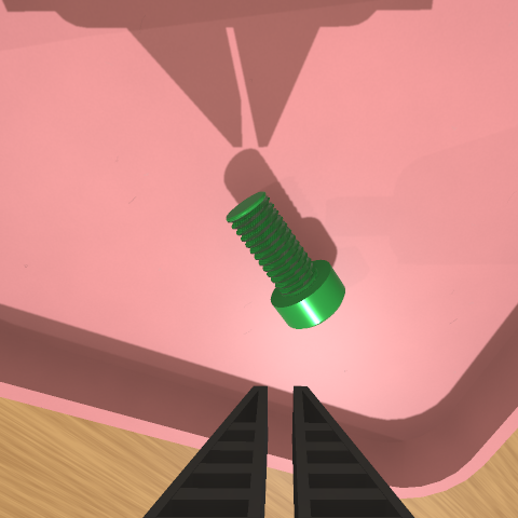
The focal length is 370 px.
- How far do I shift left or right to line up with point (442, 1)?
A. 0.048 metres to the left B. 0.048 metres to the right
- B.
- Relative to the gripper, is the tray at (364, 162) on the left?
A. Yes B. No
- B.
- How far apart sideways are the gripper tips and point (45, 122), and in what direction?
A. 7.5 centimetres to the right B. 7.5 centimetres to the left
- B.
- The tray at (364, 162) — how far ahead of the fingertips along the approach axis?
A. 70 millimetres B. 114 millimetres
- A.
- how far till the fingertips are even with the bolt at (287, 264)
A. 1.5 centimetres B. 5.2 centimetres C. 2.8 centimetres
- B.
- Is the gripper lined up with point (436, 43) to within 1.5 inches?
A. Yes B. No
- B.
